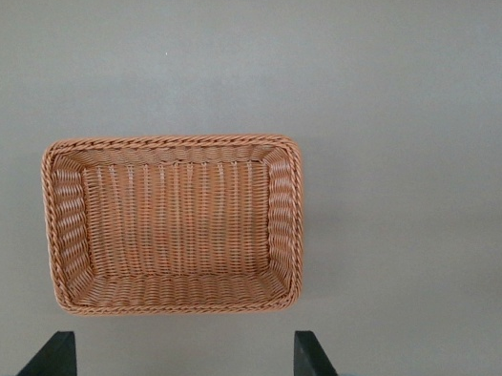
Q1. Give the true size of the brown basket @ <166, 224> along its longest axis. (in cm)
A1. Approximately 33.7 cm.

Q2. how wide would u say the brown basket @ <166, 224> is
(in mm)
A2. That'd be about 240 mm.

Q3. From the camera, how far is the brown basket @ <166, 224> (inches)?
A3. Estimated at 21.6 in.

